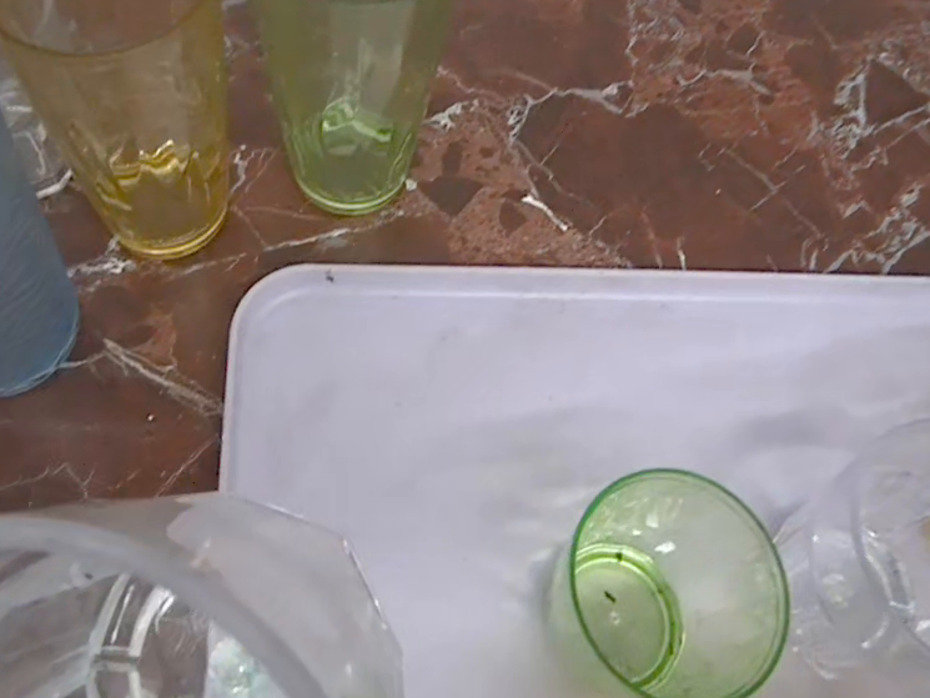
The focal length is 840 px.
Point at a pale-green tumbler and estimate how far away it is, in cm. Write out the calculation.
Position in the image: (351, 29)
Opposite edges: (258, 41), (452, 8)
Size in pixels = √((452 − 258)² + (41 − 8)²) = 197 px
Real size ≈ 7.5 cm
Depth = focal length × real size / size in pixels = 840 × 7.5 / 197 = 32.0 cm
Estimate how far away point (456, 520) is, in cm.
36.0
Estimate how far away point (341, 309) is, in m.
0.40
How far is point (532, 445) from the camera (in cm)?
37.6
